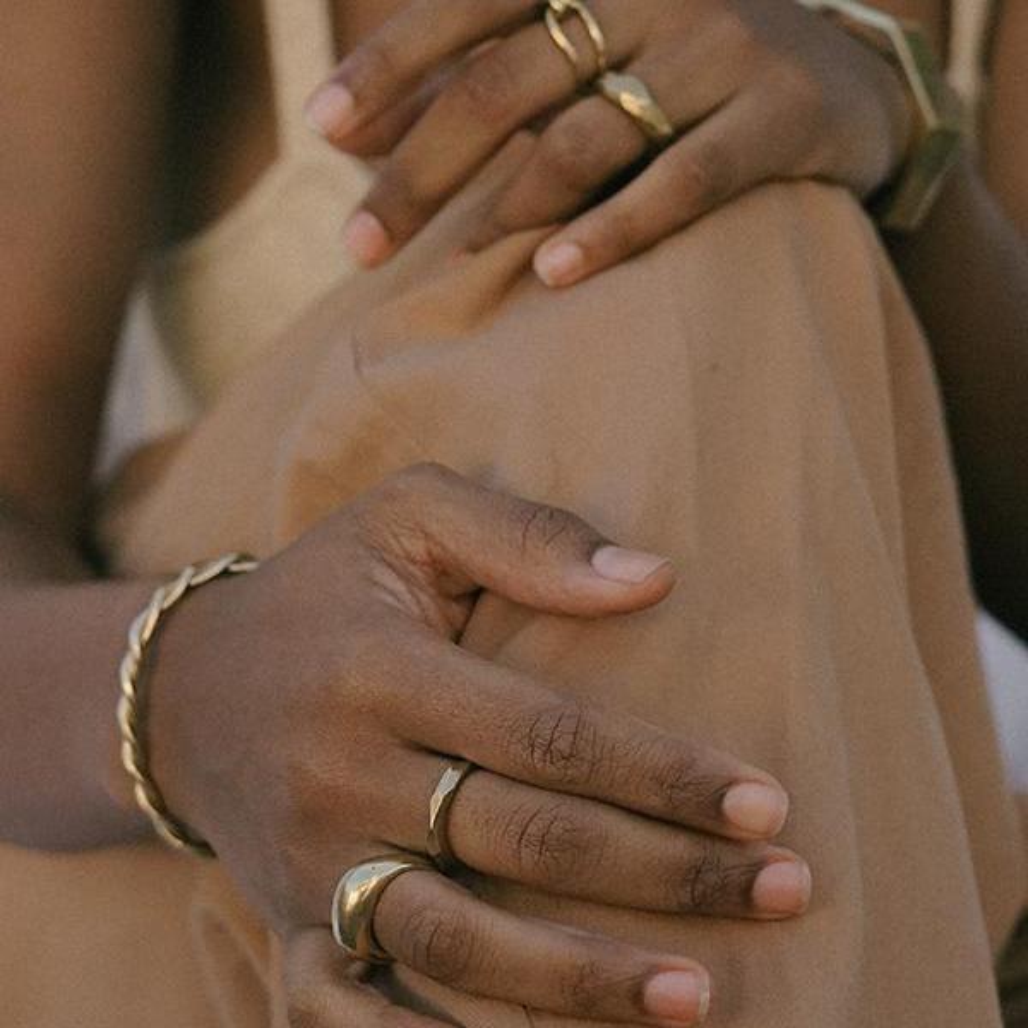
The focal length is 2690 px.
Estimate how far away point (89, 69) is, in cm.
69.1
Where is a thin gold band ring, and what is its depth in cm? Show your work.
Position in the image: (442, 812)
Endpoints: (439, 869), (454, 761)
Apparent size = sqrt((454 - 439)**2 + (869 - 761)**2) = 109 px
Physical size ~ 2.1 cm
Depth = focal length * physical size / apparent size = 2690 * 2.1 / 109 = 51.8 cm
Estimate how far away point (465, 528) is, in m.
0.53
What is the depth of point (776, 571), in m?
0.52
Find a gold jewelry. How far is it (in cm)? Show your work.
Position in the image: (136, 698)
Endpoints: (156, 831), (191, 564)
Apparent size = sqrt((191 - 156)**2 + (831 - 564)**2) = 269 px
Physical size ~ 5.7 cm
Depth = focal length * physical size / apparent size = 2690 * 5.7 / 269 = 57.0 cm
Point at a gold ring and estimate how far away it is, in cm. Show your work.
Position in the image: (365, 902)
Endpoints: (345, 950), (393, 854)
Apparent size = sqrt((393 - 345)**2 + (950 - 854)**2) = 107 px
Physical size ~ 2.0 cm
Depth = focal length * physical size / apparent size = 2690 * 2.0 / 107 = 50.3 cm
